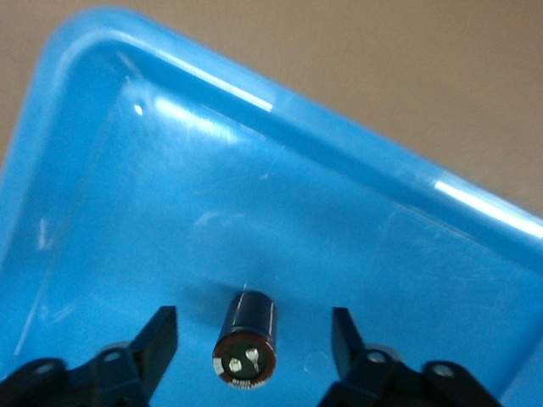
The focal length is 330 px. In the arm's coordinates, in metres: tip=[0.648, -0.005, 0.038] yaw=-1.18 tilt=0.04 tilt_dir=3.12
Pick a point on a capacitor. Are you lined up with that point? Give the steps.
Capacitor: at (247, 340)
Going straight down, the gripper lands at: (253, 331)
Error right in the picture ≈ -0.002 m
Error up in the picture ≈ -0.001 m
Picture right, in the arm's axes = (cos(yaw), sin(yaw)) = (cos(-1.18), sin(-1.18)) = (0.381, -0.925)
Picture up, in the arm's axes = (-sin(yaw), cos(yaw)) = (0.925, 0.381)
Move = error right · picture right + error up · picture up = -0.002 · (0.381, -0.925) + (-0.001) · (0.925, 0.381) = (-0.002, 0.001) m
Goal = tip + move = (0.648, -0.005) + (-0.002, 0.001) = (0.646, -0.004) m
Length of the move = √((-0.002)² + 0.001²) = 0.002 m
Lined up (within 0.02 m)? 0.002 < 0.02, so yes
